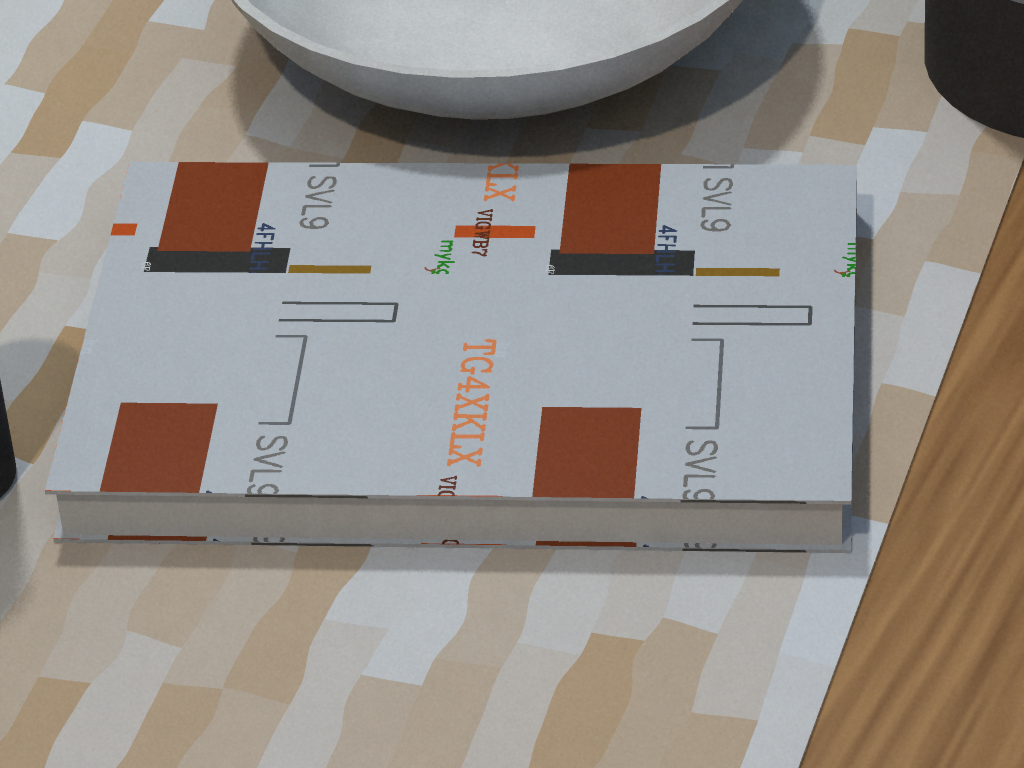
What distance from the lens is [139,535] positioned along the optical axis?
85.3cm

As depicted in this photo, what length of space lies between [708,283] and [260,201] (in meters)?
0.113

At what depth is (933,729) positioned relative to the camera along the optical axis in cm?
79.6

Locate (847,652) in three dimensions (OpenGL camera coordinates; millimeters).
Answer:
(71, -57, -815)

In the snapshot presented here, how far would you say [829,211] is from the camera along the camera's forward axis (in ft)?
2.971

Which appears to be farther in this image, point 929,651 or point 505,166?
point 505,166

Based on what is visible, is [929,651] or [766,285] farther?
[766,285]

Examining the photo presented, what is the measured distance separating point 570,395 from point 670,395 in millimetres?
22

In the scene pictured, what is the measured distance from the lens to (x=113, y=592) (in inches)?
33.09

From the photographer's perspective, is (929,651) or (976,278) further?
(976,278)

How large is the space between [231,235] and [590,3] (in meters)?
0.138

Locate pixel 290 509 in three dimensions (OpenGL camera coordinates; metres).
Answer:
(-0.049, -0.028, -0.844)

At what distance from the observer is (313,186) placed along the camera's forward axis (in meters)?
0.924

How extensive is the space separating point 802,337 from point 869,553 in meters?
0.059

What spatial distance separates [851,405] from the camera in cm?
85.1

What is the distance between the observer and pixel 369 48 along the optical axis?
0.986 m

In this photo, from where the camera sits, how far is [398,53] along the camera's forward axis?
3.229 feet

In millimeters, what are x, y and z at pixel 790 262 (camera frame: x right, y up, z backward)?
(65, 28, -891)

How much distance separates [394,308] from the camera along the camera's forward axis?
0.886 metres

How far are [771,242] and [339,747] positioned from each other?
0.576 ft

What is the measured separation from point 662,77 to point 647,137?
0.085 feet
